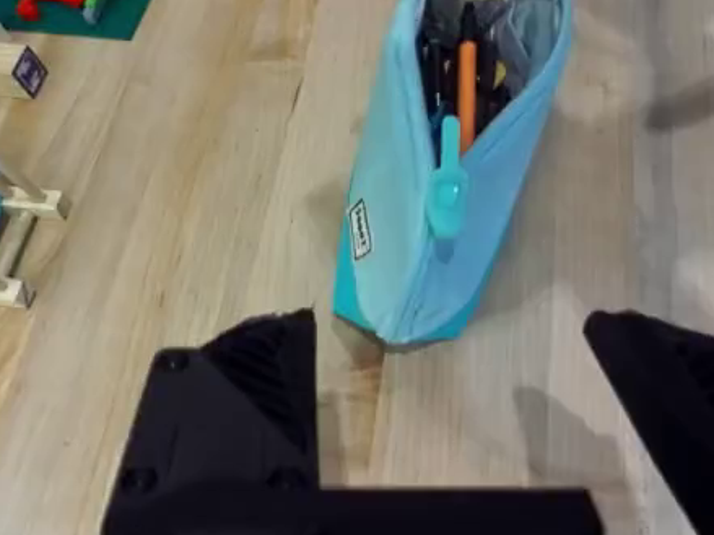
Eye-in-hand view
If I'm looking through this camera, how far away is the bag at [456, 241]? No need to be exact.
about 297mm
please estimate depth for pixel [139, 34]
No need to be exact.
about 473mm
Is pixel [291, 277] further back in the scene than pixel [52, 85]? Yes or no?
no
Which is at a greater distance from the camera, pixel [80, 448] or pixel [630, 143]?
pixel [630, 143]
What is the true 3D distance from pixel [630, 143] to the bag at [456, 241]? No need to be exact.
about 170mm
I'd like to know the distance between pixel [52, 85] and the orange pen at [469, 80]. No need to be exact.
about 325mm
